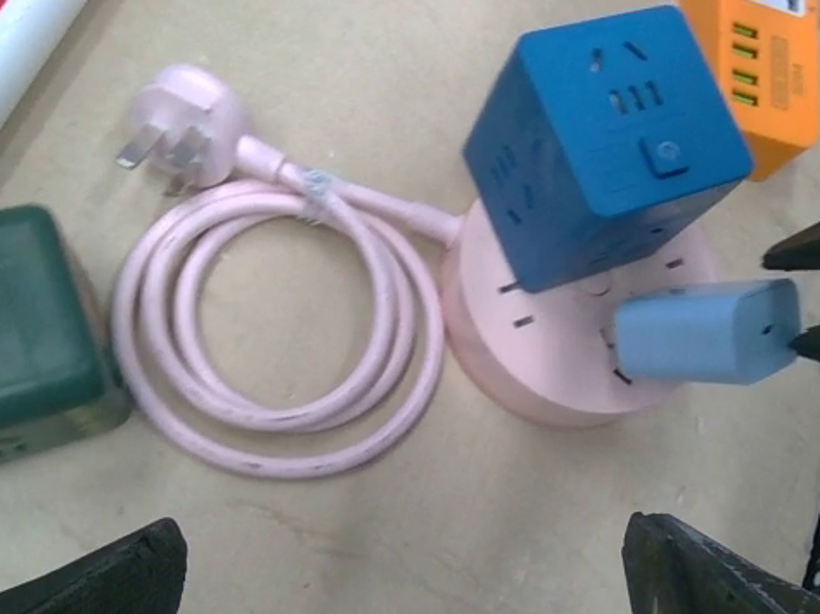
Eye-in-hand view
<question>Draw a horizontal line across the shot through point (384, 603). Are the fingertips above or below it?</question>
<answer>above</answer>
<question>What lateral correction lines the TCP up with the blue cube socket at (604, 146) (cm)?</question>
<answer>right: 5.0 centimetres</answer>
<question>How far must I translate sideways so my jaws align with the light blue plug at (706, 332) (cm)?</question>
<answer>right: 8.1 centimetres</answer>
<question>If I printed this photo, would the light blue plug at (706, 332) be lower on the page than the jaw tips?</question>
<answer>no</answer>
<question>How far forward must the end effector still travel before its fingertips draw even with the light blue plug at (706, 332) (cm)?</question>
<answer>7.8 centimetres</answer>
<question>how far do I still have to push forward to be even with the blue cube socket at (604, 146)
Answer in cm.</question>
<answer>11.1 centimetres</answer>
